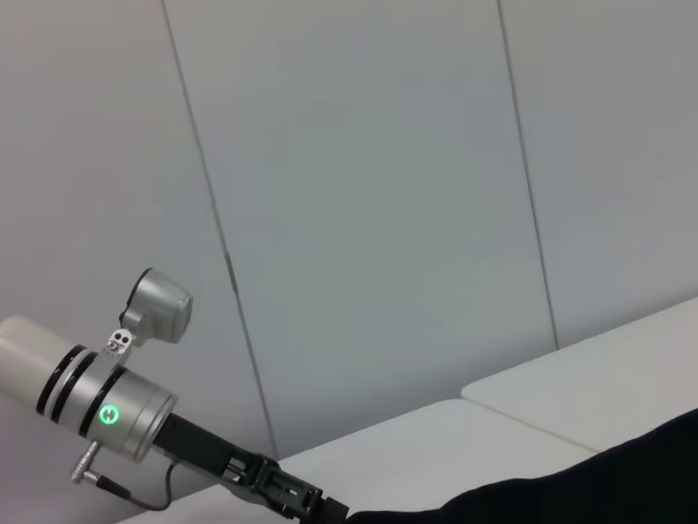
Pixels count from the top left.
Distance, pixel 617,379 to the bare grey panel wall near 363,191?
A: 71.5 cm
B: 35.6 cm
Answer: B
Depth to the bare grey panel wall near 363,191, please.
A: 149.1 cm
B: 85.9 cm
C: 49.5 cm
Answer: B
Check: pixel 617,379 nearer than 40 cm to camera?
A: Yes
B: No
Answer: B
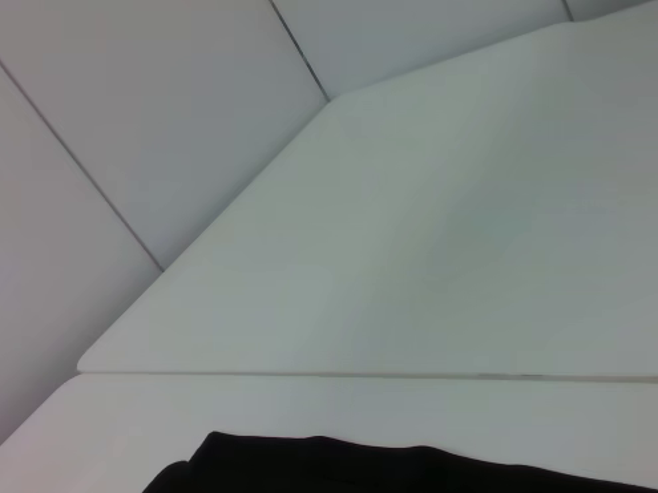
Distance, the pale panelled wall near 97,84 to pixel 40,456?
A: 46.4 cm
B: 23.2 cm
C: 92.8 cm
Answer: A
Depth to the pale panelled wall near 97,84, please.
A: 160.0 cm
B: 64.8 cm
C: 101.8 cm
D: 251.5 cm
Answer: C
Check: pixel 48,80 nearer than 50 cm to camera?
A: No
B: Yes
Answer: A
